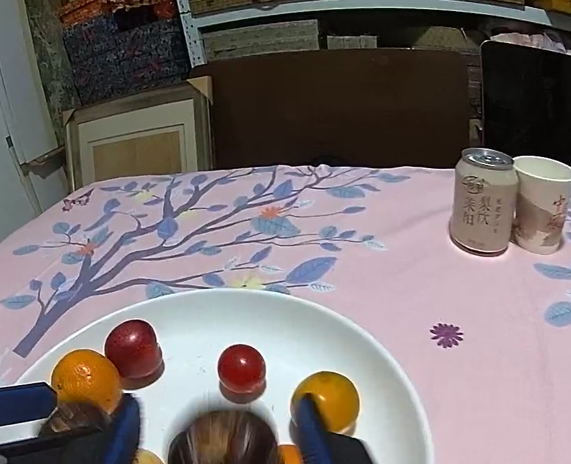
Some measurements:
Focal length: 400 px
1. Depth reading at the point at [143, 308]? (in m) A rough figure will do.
About 0.27 m.
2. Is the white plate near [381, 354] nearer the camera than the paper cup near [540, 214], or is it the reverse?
The white plate.
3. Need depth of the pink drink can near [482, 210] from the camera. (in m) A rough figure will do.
About 0.34 m.
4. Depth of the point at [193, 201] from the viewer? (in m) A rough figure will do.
About 0.53 m.
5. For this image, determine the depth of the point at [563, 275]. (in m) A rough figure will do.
About 0.32 m.
